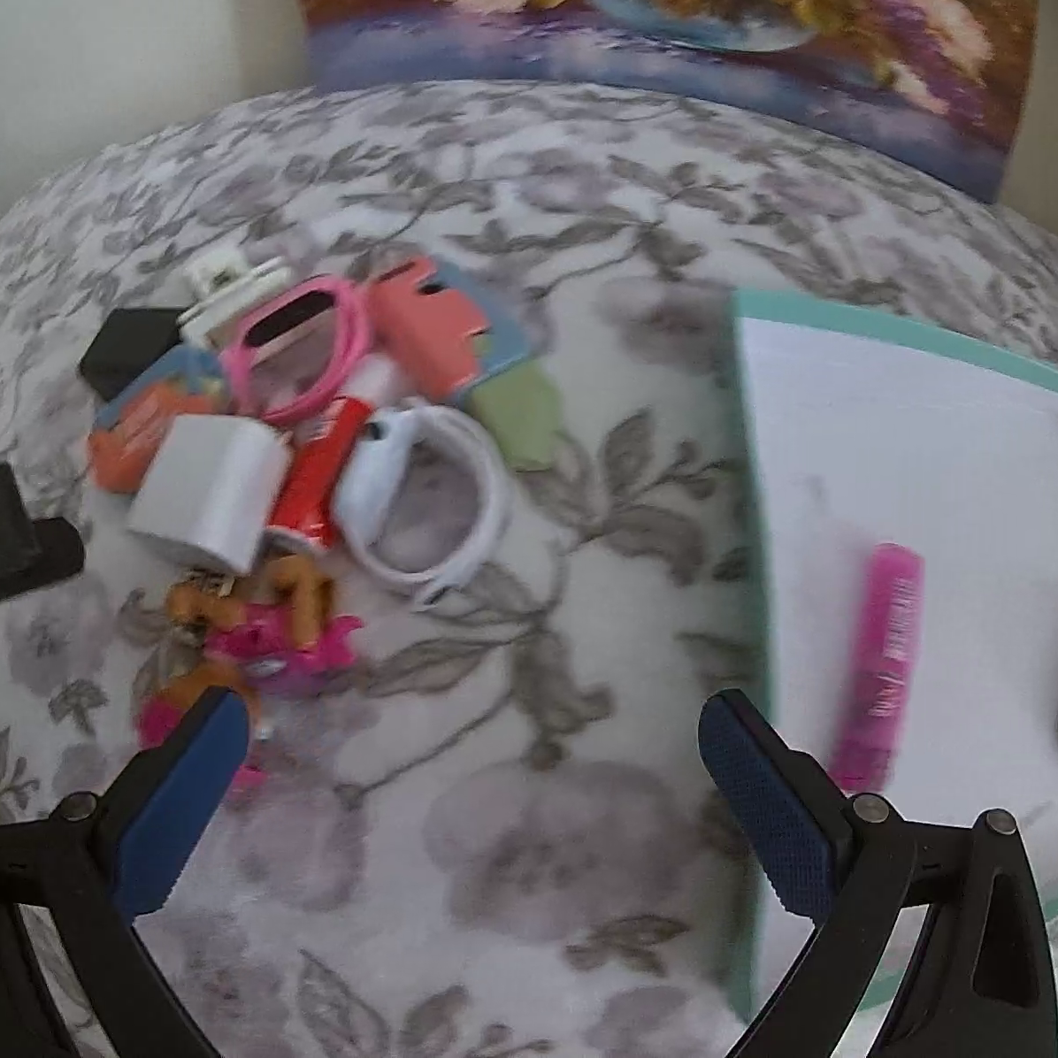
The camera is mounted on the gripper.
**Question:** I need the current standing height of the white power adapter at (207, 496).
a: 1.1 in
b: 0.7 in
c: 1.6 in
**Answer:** c

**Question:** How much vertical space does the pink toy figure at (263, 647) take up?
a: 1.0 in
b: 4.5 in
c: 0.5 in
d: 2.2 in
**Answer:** a

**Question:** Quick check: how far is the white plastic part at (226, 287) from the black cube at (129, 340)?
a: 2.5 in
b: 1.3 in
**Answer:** a

